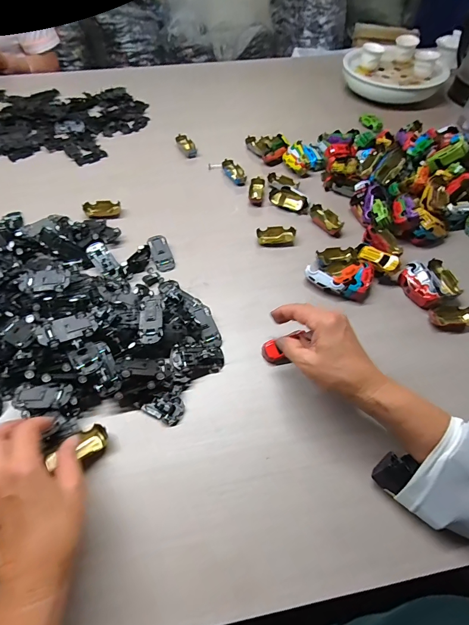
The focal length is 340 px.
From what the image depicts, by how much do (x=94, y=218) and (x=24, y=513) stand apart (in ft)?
1.533

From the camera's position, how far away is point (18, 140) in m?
0.724

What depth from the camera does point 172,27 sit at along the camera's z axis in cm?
181.5

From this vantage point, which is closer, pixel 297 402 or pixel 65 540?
pixel 65 540

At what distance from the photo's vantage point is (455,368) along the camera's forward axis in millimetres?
509

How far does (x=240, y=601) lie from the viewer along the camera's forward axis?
1.008 feet

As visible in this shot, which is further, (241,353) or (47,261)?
(47,261)

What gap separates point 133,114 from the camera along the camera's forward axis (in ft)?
2.623

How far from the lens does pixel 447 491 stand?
0.310 metres

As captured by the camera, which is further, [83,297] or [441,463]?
[83,297]

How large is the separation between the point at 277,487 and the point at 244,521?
4.8 centimetres

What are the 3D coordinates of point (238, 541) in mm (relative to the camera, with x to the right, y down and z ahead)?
(4, 223, 334)

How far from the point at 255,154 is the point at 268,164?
0.040 m

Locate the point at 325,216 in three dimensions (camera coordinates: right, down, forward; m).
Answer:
(0.158, -0.166, 0.596)

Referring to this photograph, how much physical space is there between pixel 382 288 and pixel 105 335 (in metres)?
0.398

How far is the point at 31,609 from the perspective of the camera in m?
0.238

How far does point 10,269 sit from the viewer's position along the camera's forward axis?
0.456 meters

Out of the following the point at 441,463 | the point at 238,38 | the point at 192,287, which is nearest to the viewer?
the point at 441,463

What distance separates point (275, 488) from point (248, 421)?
75mm

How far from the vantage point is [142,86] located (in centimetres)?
87.6

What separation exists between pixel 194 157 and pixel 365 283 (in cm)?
44.6

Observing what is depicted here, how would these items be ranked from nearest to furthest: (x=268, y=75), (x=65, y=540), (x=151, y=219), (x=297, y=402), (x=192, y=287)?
(x=65, y=540)
(x=297, y=402)
(x=192, y=287)
(x=151, y=219)
(x=268, y=75)

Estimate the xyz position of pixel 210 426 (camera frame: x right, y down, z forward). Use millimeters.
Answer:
(-28, 131, 396)
